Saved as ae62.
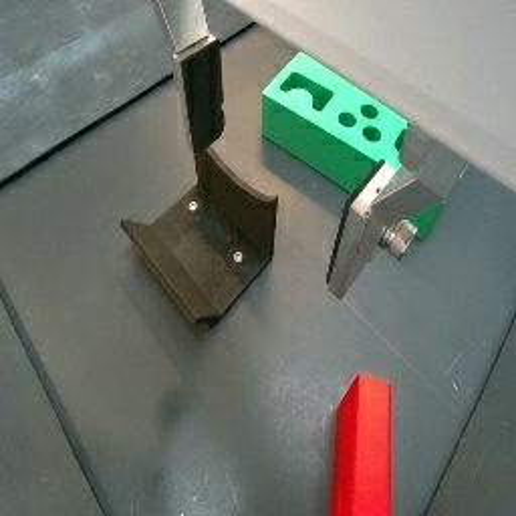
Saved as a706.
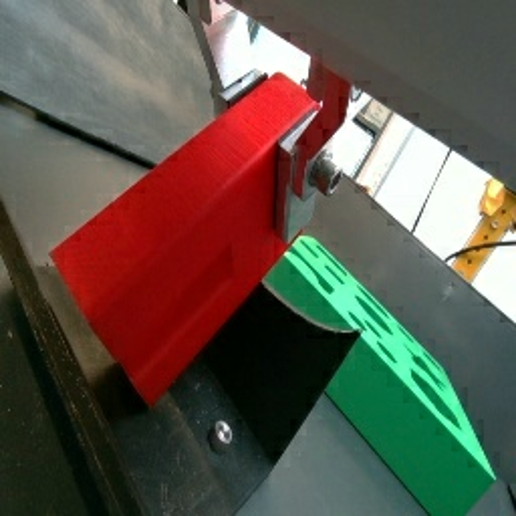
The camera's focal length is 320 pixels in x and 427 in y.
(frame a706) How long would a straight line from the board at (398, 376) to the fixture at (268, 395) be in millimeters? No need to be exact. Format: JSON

{"value_mm": 140}

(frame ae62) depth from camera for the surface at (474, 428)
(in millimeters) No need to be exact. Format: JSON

{"value_mm": 259}

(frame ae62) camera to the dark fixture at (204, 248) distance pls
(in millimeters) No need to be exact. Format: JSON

{"value_mm": 342}

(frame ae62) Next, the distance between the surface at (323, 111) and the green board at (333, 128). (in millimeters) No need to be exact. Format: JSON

{"value_mm": 24}

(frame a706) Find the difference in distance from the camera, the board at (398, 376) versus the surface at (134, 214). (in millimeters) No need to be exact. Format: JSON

{"value_mm": 146}

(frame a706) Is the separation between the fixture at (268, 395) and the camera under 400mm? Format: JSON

{"value": true}

